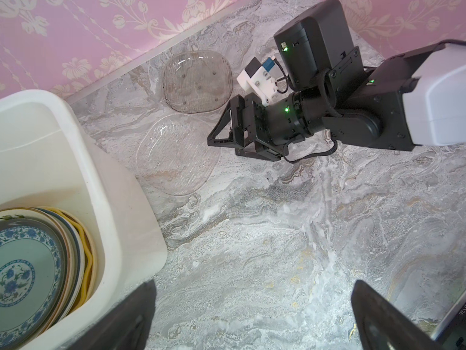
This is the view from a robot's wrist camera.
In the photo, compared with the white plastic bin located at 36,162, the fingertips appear lower.
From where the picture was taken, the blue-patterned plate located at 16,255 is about 0.281 metres away.
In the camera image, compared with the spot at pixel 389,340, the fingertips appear higher.
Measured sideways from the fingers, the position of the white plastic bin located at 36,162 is 0.289 metres to the left.
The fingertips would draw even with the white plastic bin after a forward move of 0.194 metres.
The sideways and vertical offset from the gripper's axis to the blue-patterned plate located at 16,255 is 0.326 metres to the left and 0.130 metres down.
